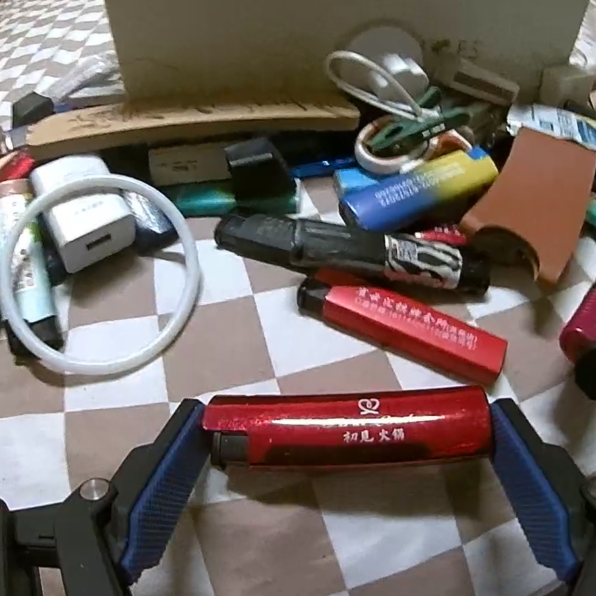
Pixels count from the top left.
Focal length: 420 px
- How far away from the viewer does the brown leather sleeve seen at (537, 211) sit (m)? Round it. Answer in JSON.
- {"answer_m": 0.16}
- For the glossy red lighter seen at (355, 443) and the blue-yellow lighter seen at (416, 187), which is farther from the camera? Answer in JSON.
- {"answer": "blue-yellow lighter"}
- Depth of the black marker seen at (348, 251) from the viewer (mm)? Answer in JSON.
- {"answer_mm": 149}
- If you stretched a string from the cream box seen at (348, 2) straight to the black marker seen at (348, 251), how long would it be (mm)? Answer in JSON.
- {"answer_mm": 135}
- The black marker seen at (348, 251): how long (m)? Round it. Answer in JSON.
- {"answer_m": 0.11}
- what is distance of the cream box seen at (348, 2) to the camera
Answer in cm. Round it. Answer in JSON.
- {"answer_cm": 17}
